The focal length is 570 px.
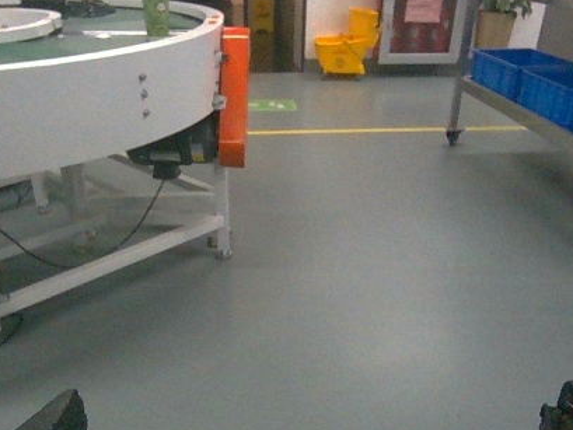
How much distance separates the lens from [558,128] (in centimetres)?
241.7

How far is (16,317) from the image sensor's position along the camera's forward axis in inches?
70.77

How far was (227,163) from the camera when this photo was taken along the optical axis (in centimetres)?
182.9

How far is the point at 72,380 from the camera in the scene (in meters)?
1.517

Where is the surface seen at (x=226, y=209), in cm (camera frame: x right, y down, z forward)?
(-22.3, -1.7, 210.1)

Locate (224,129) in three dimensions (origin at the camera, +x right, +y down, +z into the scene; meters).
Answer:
(-0.194, -0.264, 1.804)

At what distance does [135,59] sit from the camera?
139.3 cm

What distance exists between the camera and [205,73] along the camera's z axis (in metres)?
1.681

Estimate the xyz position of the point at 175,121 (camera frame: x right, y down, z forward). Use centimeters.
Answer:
(-30.2, -25.3, 156.9)

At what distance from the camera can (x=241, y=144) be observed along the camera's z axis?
180.1cm

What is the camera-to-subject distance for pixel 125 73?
1.382 meters

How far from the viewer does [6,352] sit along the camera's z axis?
163.8 cm
